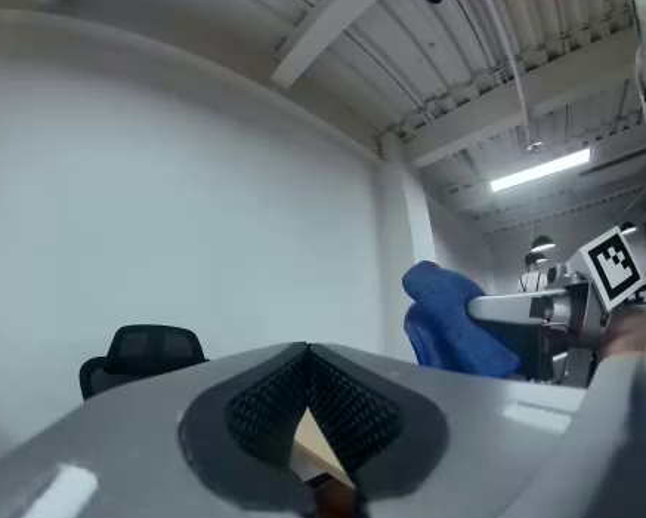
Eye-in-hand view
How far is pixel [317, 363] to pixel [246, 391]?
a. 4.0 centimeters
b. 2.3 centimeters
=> a
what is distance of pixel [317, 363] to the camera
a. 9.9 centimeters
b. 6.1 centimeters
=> a
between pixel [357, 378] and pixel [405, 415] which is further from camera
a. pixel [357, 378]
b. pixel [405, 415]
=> a
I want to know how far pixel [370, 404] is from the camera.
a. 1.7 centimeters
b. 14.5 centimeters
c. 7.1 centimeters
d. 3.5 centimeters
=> c
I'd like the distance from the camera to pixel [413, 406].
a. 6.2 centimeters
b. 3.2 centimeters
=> a
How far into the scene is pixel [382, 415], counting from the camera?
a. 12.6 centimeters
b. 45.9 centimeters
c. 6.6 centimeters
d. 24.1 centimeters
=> c
